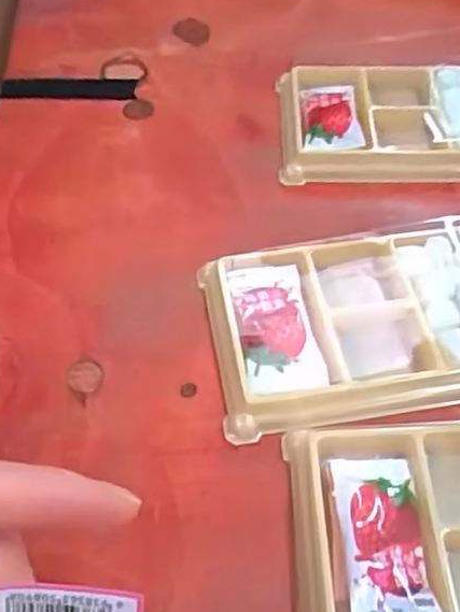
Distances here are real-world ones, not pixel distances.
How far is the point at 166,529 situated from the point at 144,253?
0.377 ft

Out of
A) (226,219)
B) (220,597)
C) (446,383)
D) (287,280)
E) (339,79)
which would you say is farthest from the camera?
(339,79)

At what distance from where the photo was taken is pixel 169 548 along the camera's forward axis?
0.756 feet

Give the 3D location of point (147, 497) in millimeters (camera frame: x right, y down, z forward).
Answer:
(-27, 63, 240)

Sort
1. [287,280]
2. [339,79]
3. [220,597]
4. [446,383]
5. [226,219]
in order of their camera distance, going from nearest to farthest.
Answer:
[220,597] → [446,383] → [287,280] → [226,219] → [339,79]

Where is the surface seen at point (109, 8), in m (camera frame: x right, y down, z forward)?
(-0.072, -0.178, 0.446)

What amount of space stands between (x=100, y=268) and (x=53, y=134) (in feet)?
0.327

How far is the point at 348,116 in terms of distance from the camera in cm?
34.0

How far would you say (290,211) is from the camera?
321 millimetres

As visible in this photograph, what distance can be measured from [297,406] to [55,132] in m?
0.198

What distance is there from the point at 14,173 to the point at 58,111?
0.145ft

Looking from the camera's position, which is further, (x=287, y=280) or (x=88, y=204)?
(x=88, y=204)

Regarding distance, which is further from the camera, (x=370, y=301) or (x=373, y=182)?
(x=373, y=182)

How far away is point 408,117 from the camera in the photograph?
354 mm

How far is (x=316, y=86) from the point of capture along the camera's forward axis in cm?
36.6

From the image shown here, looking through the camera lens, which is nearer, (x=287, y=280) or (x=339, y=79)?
(x=287, y=280)

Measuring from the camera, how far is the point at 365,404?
247 millimetres

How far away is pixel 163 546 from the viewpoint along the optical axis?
0.758 feet

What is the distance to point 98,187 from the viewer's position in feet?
1.079

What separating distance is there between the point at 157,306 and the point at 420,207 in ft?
0.417

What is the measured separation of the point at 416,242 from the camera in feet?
0.949

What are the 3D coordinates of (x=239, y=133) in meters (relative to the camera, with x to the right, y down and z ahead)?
(0.005, -0.082, 0.353)

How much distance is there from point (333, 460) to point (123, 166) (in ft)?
0.572
